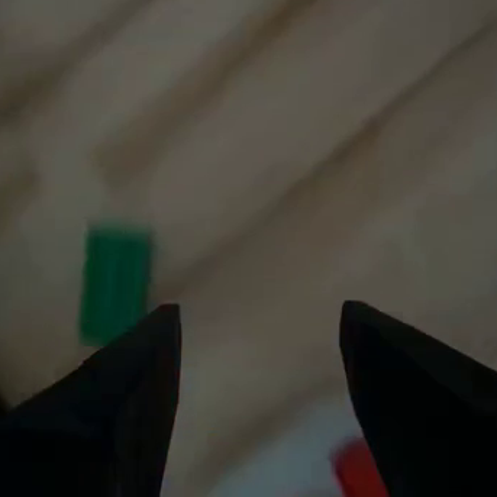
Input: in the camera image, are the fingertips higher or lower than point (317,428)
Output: Higher
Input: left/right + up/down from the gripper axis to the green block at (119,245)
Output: Left 6.6 cm, down 3.5 cm
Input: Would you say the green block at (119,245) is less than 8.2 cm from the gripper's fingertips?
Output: No
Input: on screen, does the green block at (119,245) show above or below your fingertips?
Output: Above
